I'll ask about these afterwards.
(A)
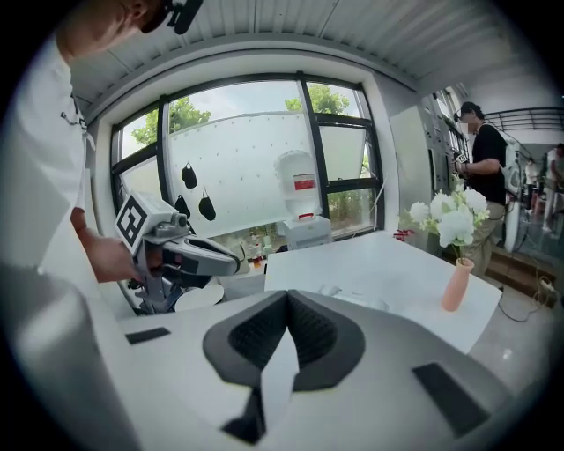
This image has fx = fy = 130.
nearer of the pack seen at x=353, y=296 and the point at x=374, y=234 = pack seen at x=353, y=296
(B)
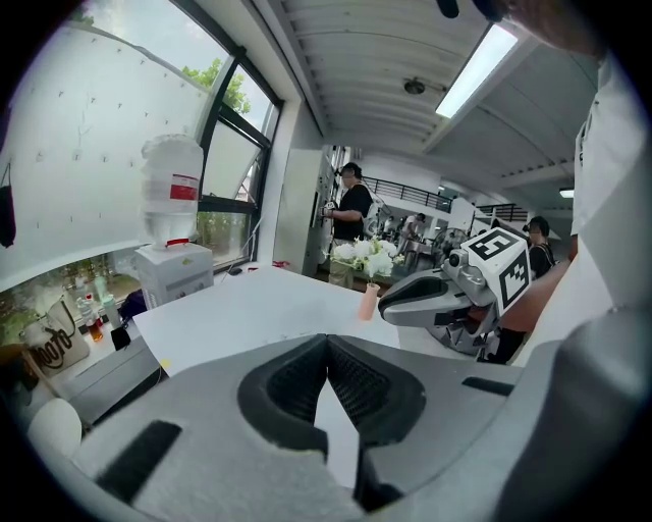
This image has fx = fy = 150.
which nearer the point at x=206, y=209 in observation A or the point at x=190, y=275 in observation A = point at x=190, y=275 in observation A
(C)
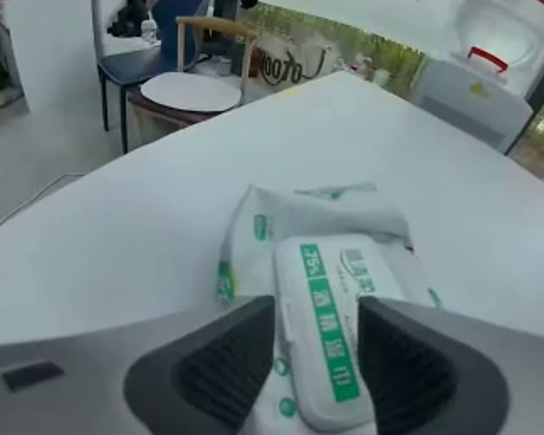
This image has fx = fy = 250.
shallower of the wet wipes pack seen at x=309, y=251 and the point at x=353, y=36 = wet wipes pack seen at x=309, y=251
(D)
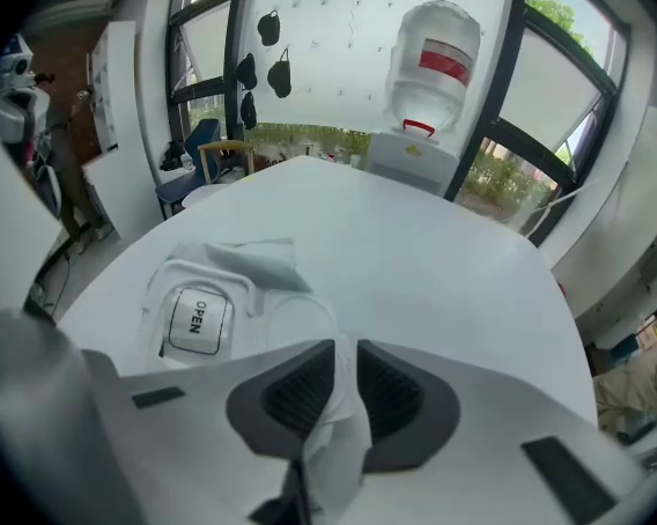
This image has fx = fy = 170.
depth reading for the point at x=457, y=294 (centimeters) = 18
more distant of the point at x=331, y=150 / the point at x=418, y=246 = point at x=331, y=150
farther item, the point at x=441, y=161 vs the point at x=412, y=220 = point at x=441, y=161
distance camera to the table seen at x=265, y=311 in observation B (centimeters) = 48
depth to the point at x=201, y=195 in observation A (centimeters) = 128
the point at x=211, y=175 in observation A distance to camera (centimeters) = 127
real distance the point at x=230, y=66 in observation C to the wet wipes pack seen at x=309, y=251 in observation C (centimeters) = 131
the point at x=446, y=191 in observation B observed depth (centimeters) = 376
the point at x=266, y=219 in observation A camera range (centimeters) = 148
